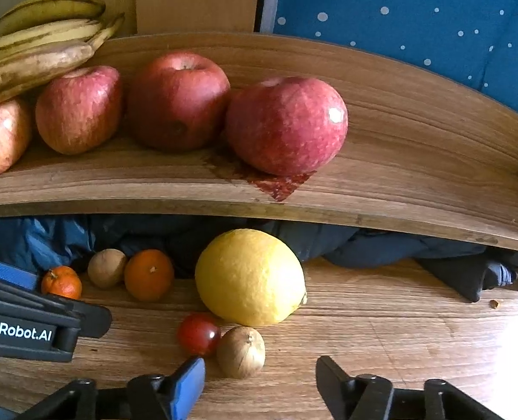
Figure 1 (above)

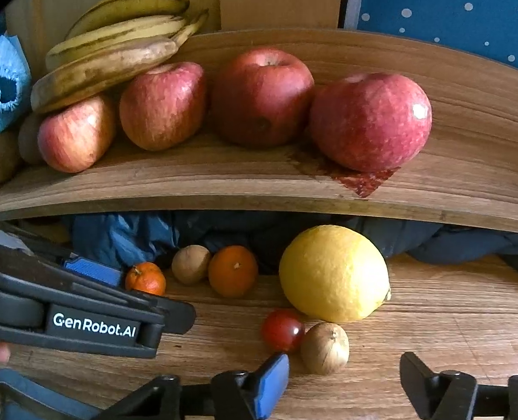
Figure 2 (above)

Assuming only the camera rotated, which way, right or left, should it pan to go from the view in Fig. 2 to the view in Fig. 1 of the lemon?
right

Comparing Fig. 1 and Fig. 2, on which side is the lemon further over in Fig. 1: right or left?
left

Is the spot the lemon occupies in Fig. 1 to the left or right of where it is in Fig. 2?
left

